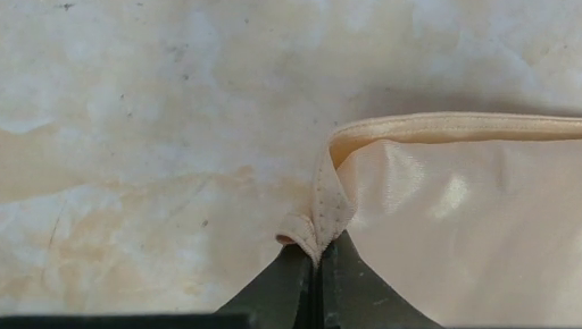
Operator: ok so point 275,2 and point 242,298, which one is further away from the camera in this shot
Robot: point 275,2
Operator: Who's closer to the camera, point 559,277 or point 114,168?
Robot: point 114,168
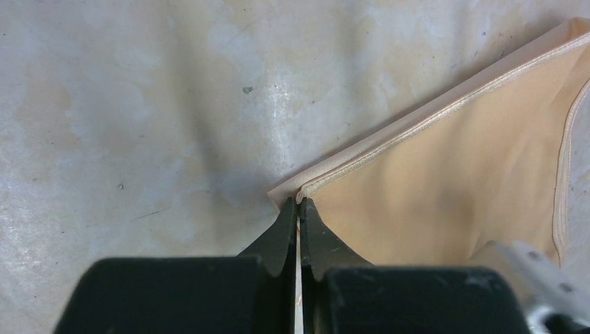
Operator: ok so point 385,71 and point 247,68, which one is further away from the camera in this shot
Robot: point 385,71
